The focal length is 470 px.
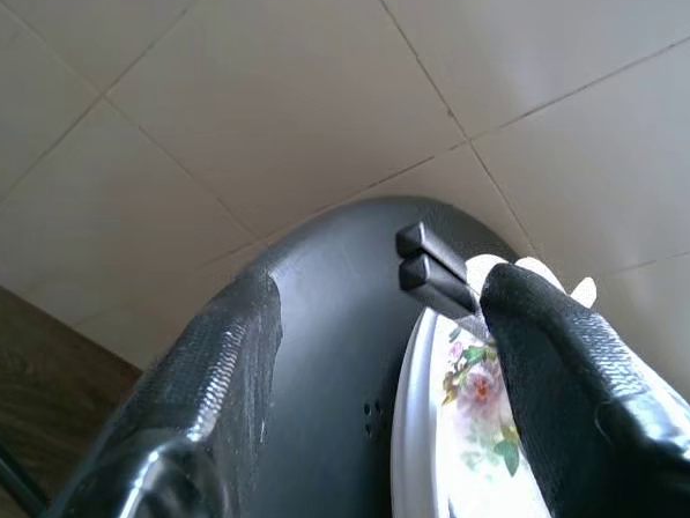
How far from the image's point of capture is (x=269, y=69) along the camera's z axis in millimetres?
361

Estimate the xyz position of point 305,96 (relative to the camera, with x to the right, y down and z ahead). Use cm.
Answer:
(-3.2, -13.0, 37.4)

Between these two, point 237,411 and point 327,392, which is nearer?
point 237,411

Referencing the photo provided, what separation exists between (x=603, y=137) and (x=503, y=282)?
1.057ft

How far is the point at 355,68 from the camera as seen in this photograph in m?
0.35

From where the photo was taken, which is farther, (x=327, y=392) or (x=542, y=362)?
(x=327, y=392)

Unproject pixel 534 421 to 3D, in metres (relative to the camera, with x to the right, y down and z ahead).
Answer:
(0.031, 0.026, 0.077)

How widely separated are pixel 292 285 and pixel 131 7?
0.962 feet

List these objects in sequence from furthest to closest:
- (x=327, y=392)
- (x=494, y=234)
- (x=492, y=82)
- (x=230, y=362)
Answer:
1. (x=494, y=234)
2. (x=492, y=82)
3. (x=327, y=392)
4. (x=230, y=362)

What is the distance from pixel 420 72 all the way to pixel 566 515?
32.5cm

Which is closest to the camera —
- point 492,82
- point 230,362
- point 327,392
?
point 230,362

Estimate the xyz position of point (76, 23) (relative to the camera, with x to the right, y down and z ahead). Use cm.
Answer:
(-21.1, -18.5, 36.4)

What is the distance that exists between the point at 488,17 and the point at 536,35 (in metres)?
0.04

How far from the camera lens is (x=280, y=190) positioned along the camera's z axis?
457mm

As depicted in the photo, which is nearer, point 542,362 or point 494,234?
point 542,362

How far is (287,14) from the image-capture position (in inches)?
12.87

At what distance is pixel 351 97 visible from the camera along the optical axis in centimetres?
36.7

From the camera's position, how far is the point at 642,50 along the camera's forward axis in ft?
1.00

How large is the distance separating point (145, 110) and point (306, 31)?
0.573 feet

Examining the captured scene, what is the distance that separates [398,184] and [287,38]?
0.505 ft

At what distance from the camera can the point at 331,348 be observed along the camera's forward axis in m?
0.18

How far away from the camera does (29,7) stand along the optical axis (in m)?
0.36

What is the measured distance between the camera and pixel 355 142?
399mm
